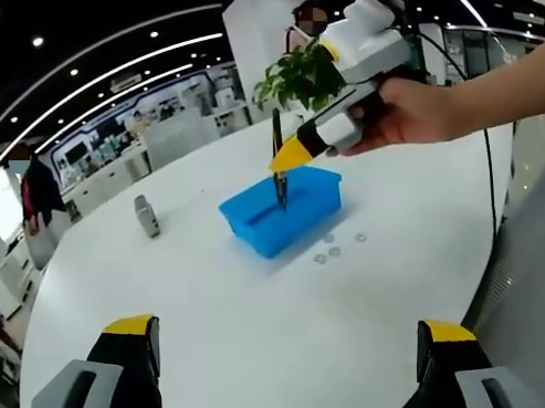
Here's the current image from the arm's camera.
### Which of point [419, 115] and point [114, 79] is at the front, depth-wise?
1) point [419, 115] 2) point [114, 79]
1

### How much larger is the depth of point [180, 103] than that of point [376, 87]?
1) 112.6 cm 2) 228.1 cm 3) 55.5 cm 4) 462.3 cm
4

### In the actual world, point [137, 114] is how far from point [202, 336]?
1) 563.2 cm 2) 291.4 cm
1

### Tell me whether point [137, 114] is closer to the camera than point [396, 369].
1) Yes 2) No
2

